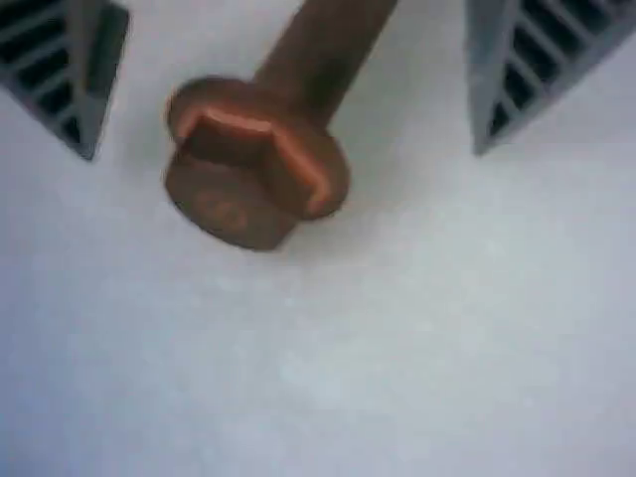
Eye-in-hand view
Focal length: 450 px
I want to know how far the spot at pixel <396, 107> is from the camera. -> ~12.7 centimetres
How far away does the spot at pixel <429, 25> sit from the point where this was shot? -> ~11.9 centimetres
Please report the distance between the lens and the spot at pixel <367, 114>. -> ~12.7 centimetres
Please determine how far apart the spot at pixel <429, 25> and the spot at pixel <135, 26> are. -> ~7.5 centimetres
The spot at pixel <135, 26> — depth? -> ~10.9 centimetres
